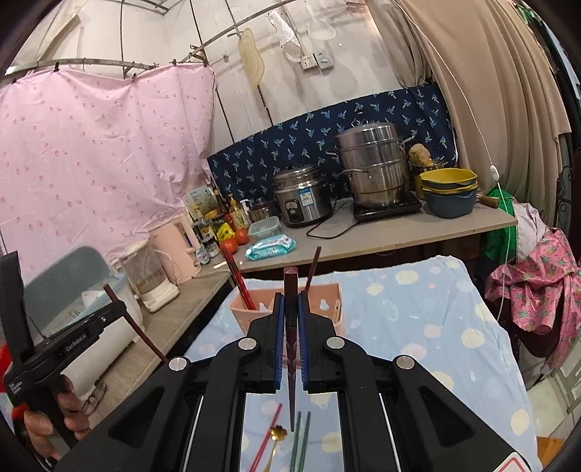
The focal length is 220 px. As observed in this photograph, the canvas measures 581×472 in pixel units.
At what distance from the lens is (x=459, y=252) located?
0.689 m

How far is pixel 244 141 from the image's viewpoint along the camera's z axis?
3.981 feet

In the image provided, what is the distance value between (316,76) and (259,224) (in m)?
0.927

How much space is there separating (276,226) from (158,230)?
0.491 m

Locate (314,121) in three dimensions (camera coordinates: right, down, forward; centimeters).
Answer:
(11.9, -64.6, 106.5)

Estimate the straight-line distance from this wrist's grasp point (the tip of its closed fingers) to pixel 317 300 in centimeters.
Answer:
26.1

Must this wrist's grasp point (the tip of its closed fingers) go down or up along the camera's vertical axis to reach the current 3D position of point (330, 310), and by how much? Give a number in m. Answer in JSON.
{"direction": "down", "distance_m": 0.081}

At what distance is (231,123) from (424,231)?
127.8cm

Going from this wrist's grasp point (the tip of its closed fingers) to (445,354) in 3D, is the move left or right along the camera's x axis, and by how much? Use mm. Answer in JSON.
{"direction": "right", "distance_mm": 263}

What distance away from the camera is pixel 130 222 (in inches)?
31.03

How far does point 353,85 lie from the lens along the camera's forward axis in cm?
101.5

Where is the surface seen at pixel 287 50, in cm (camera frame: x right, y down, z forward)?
(-2.3, -96.7, 81.6)

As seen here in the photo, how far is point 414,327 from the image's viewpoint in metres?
0.374

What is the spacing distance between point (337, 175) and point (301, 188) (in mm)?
338

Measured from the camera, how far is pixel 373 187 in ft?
2.628

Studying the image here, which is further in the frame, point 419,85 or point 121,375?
point 419,85

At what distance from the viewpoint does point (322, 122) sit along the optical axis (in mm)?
1056

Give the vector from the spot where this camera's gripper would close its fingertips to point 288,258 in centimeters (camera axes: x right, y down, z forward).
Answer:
(-1.2, 1.4, 66.6)

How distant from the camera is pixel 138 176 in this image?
82.4 centimetres

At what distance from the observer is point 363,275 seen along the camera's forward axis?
592 millimetres

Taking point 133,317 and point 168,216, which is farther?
point 168,216

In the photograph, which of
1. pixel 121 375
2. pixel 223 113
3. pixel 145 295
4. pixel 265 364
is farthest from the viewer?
pixel 223 113

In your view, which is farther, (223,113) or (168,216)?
(223,113)

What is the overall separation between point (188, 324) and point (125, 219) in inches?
22.41

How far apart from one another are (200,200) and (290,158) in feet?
1.920

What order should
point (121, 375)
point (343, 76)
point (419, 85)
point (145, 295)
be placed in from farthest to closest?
1. point (343, 76)
2. point (419, 85)
3. point (145, 295)
4. point (121, 375)

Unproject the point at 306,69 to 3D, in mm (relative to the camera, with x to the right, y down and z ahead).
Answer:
(83, -1022, 1028)
